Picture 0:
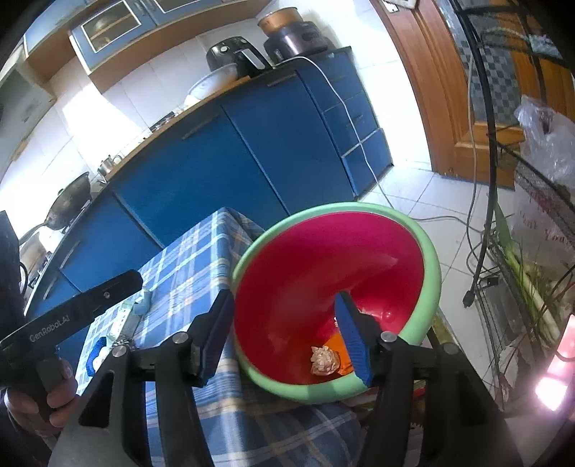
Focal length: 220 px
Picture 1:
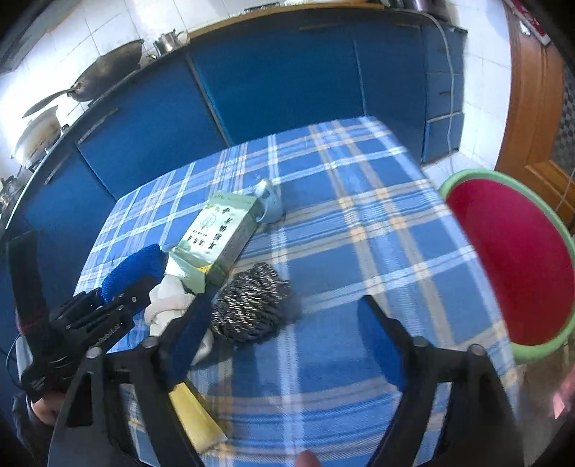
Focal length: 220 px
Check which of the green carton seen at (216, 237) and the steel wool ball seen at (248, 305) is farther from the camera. green carton
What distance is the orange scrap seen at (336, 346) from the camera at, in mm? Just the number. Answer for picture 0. 358
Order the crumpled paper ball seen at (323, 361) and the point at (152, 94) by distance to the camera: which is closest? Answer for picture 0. crumpled paper ball seen at (323, 361)
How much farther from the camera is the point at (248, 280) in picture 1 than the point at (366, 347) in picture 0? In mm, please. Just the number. 61
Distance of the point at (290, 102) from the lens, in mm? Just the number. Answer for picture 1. 537
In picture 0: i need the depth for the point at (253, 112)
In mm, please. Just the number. 711
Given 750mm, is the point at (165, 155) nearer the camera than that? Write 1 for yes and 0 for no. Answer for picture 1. 1
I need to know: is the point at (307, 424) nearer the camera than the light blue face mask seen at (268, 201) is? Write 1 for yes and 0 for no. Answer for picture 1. 1
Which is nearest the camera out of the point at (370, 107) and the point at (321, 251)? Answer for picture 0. point at (321, 251)
